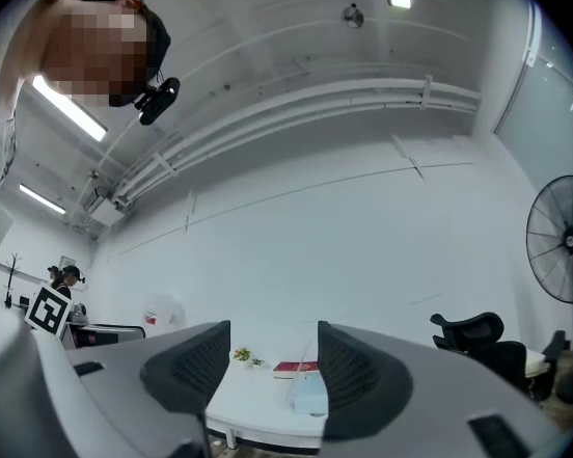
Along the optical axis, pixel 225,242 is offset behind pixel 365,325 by 0.53 meters.
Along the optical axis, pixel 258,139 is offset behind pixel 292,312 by 1.01 meters.
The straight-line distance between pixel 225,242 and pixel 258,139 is 1.49 meters.
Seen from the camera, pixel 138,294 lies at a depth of 1.37 meters.
